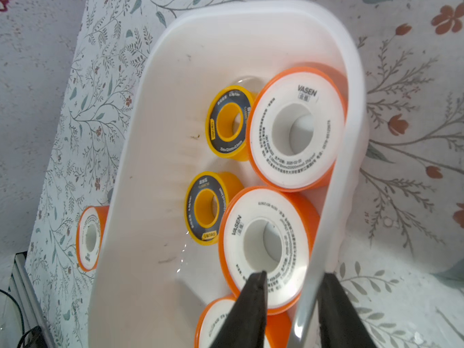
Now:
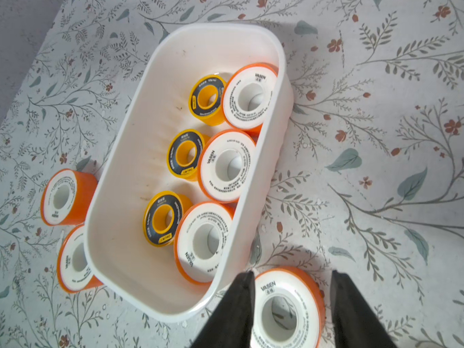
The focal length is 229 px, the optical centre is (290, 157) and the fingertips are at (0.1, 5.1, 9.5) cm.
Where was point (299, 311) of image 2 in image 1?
out of view
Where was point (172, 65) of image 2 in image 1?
[175, 78]
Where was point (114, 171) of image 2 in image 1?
[116, 233]
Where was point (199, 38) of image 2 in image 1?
[206, 34]
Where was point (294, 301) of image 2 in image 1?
out of view
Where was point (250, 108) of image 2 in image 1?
[292, 145]
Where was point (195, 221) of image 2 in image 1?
[218, 323]
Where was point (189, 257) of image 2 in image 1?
out of view
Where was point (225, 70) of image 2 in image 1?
[254, 74]
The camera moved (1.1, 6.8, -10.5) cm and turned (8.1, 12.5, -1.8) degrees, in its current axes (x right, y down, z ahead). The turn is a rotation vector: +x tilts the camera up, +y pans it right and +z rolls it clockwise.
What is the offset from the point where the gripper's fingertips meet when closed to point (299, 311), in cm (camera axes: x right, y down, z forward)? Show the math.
Same point in image 1: out of view, so can't triangulate
Depth by eye ≈ 18.7 cm
Right of the camera ≈ 0.7 cm
Down from the camera ≈ 11.8 cm
Offset = (right, down, depth) − fingertips = (0.7, 11.8, 18.7) − (0.1, 5.1, 9.5) = (0.6, 6.7, 9.2) cm
Between the fingers? no
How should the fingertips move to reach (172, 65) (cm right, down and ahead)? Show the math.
Same point in image 1: (175, 78)
Lens distortion: small
With the camera's turn undone = (175, 78) rotated by (-8.1, -12.5, 1.8) degrees = (113, 99)
Parallax in x = 113 − 172 = -59 px
Pixels from centre = 113 − 290 = -177 px
Depth = (focal length × move right − pixels from centre × move ahead) ÷ parallax = (229 × 1.1 − (-177) × (-10.5)) ÷ (-59) = (251.9 − 1858.5) ÷ (-59) = -1606.6 ÷ (-59) = 27.2 cm
Right of the camera ≈ -14.0 cm
Down from the camera ≈ -10.3 cm
Offset = (right, down, depth) − fingertips = (-14.0, -10.3, 27.2) − (0.1, 5.1, 9.5) = (-14.1, -15.4, 17.7) cm
Between the fingers? no
